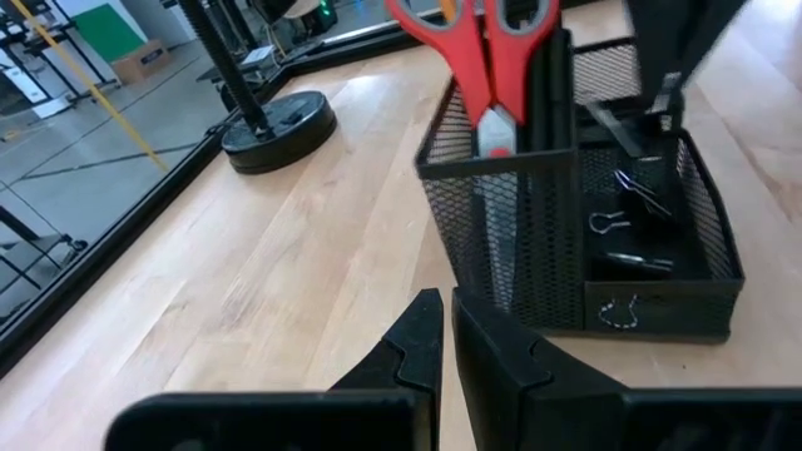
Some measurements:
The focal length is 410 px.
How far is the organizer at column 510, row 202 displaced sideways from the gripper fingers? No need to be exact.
right 3 cm
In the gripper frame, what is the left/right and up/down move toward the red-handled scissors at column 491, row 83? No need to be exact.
right 3 cm / up 6 cm
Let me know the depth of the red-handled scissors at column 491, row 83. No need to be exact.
17 cm
